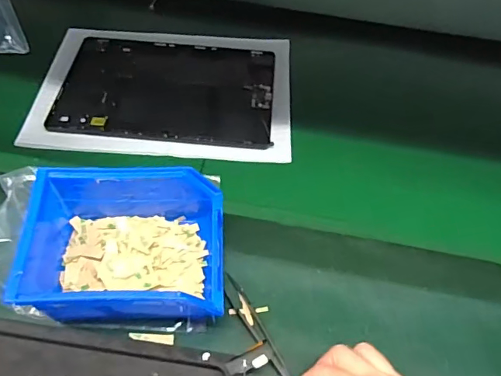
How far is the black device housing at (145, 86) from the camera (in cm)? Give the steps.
Endpoints: (62, 83), (272, 100)
Actual size ≈ 24.0 cm
Apparent size = √((272 - 62)² + (100 - 83)²) = 211 px
Focal length ≈ 460 px
Depth = focal length · actual size / apparent size = 460 · 24.0 / 211 = 52.3 cm
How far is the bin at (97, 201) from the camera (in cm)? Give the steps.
Endpoints: (16, 244), (223, 243)
Actual size ≈ 16.1 cm
Apparent size = √((223 - 16)² + (244 - 243)²) = 207 px
Depth = focal length · actual size / apparent size = 460 · 16.1 / 207 = 35.8 cm
